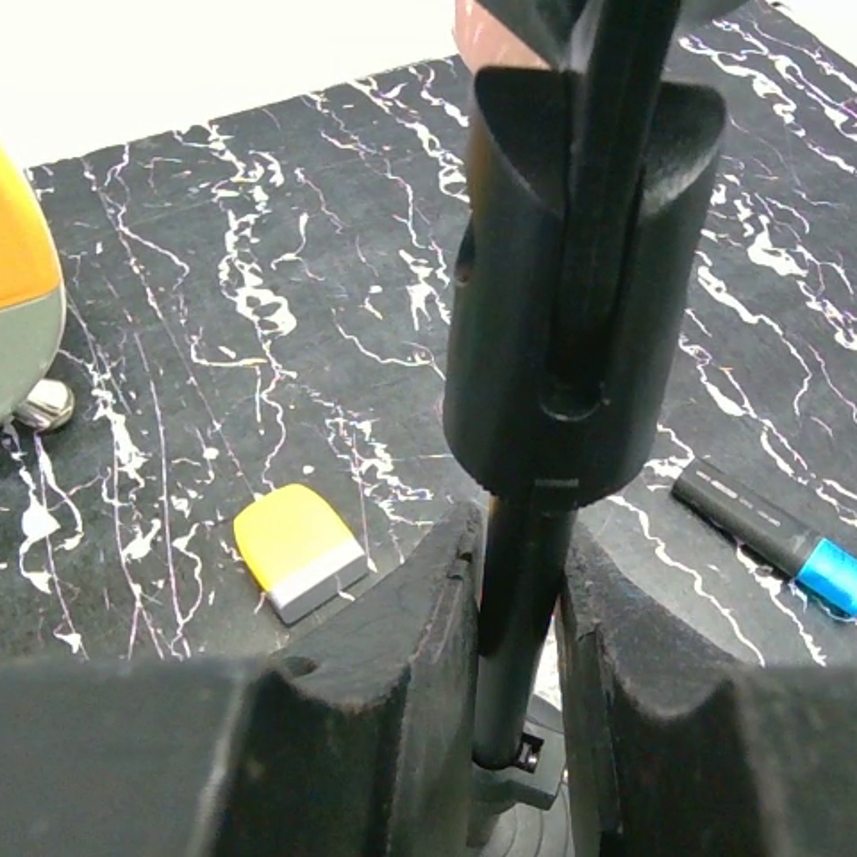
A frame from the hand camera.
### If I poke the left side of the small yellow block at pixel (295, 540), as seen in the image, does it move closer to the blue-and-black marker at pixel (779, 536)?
yes

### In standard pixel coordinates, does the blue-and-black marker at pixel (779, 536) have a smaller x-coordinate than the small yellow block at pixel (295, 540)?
no

